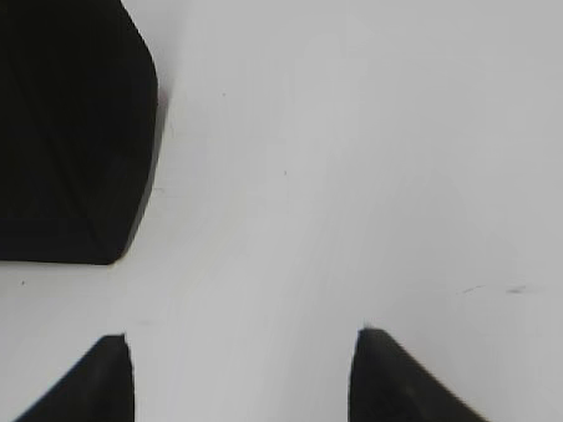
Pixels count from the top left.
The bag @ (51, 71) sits 25.0 centimetres from the gripper's fingertips.
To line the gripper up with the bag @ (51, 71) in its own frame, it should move 9.4 centimetres to the left and 2.8 centimetres up.
